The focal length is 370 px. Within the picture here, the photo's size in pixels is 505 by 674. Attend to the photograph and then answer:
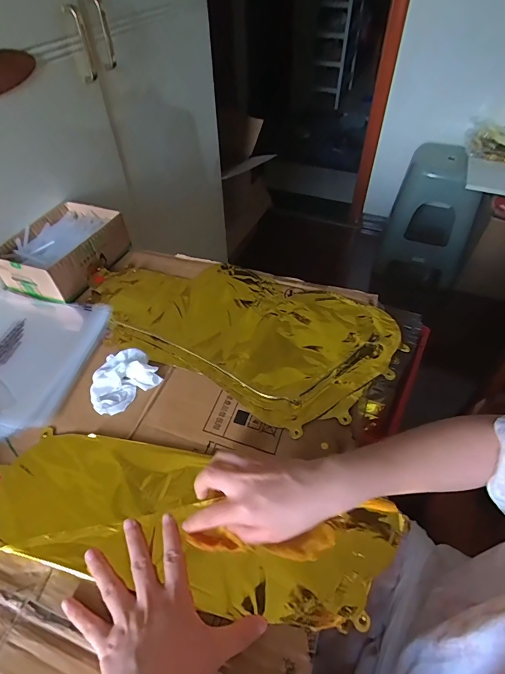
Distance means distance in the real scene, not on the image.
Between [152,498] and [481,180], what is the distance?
1.887m

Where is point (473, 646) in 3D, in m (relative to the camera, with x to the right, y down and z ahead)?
(0.170, 0.238, 0.283)

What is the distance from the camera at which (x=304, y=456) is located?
1.380 ft

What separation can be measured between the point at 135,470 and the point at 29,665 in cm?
16.9

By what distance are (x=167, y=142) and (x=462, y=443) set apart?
1.213 metres

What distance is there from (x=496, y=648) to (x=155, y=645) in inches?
9.89

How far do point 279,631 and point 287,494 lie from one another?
0.384 ft

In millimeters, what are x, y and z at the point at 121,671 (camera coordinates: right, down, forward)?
(-95, 243, 267)

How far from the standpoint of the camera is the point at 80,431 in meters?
0.437

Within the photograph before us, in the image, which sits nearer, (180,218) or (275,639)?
(275,639)

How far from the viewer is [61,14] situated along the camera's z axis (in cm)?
58.3

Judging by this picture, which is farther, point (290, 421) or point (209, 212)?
point (209, 212)

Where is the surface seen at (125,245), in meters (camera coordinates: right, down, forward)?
(-0.237, -0.170, 0.683)

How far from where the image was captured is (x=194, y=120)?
3.726 feet

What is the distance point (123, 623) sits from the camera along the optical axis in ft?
0.993

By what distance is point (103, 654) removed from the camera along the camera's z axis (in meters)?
0.292

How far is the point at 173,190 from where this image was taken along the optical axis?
4.238 feet

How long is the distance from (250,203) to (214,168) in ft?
1.161

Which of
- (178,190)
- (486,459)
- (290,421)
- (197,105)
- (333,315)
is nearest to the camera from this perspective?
(486,459)

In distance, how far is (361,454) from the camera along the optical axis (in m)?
0.358

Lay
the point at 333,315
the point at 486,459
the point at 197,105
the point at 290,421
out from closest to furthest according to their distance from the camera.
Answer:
the point at 486,459, the point at 290,421, the point at 333,315, the point at 197,105

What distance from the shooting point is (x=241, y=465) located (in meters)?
0.348
